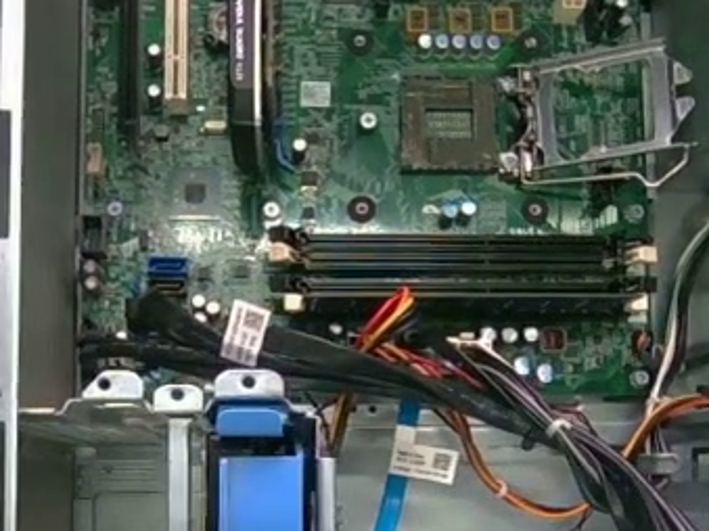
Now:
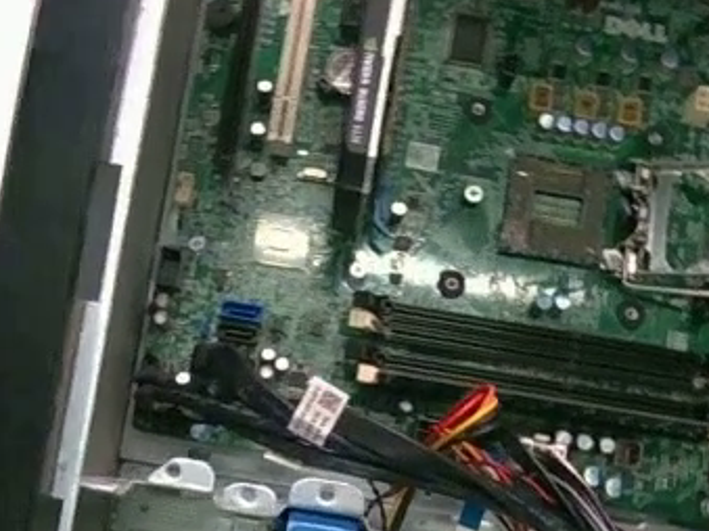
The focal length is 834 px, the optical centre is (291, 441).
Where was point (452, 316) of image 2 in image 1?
[366, 238]
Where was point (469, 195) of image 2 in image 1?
[364, 122]
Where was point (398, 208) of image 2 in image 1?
[299, 144]
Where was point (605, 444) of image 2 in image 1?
[529, 333]
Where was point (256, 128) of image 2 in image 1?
[152, 91]
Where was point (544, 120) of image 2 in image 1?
[423, 41]
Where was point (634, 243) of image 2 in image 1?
[527, 142]
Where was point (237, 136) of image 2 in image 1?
[136, 103]
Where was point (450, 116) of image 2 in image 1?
[335, 51]
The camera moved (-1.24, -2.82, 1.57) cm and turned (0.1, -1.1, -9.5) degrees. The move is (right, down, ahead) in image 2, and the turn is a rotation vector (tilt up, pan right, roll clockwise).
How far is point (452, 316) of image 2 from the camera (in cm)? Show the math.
Same point in image 1: (366, 238)
Lens distortion: small
Without the rotation = (366, 238) rotated by (-0.1, 1.1, 9.5) degrees = (415, 256)
Parallax in y = 256 − 316 = -60 px
Pixels from centre = 256 − 441 = -185 px
Depth = (focal length × move down − pixels from centre × move ahead) ÷ parallax = (834 × (-2.82) − (-185) × 1.57) ÷ (-60) = (-2351.88 − (-290.45)) ÷ (-60) = -2061.43 ÷ (-60) = 34.4 cm
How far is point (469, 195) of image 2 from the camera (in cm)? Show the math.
Same point in image 1: (364, 122)
Lens distortion: small
Without the rotation = (364, 122) rotated by (-0.1, 1.1, 9.5) degrees = (432, 141)
Parallax in y = 141 − 195 = -54 px
Pixels from centre = 141 − 441 = -300 px
Depth = (focal length × move down − pixels from centre × move ahead) ÷ parallax = (834 × (-2.82) − (-300) × 1.57) ÷ (-54) = (-2351.88 − (-471)) ÷ (-54) = -1880.88 ÷ (-54) = 34.8 cm
